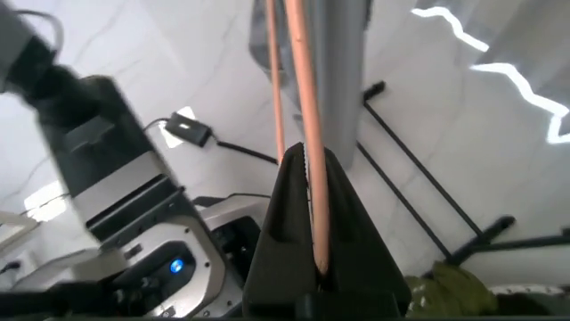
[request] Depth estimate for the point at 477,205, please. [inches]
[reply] 42.0in
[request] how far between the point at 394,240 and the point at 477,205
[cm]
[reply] 34.1cm
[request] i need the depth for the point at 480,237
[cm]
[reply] 101.0cm
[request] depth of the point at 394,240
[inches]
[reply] 42.2in
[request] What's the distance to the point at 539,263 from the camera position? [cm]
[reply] 97.5cm
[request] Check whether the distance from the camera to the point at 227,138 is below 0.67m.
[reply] no
